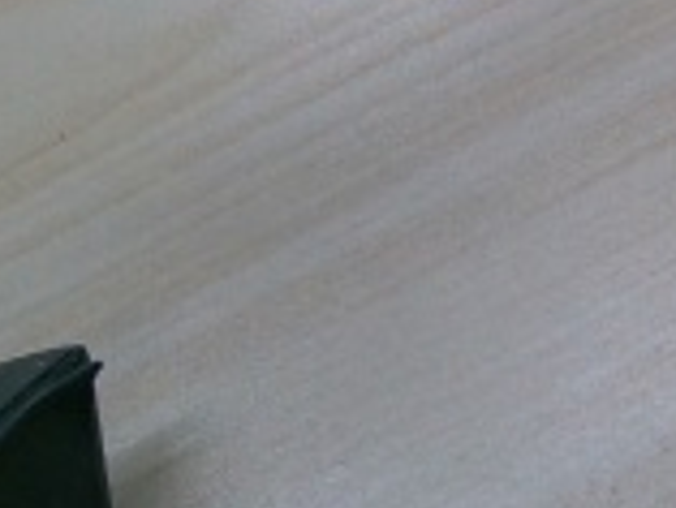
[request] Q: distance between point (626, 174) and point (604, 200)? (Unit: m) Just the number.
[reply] 0.006
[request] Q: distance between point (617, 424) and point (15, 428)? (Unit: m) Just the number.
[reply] 0.075
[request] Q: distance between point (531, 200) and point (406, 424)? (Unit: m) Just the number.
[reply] 0.039
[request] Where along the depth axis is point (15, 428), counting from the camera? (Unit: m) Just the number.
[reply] 0.081
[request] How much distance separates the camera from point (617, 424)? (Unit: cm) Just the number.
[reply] 11.9
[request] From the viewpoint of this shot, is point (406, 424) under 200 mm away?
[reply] Yes
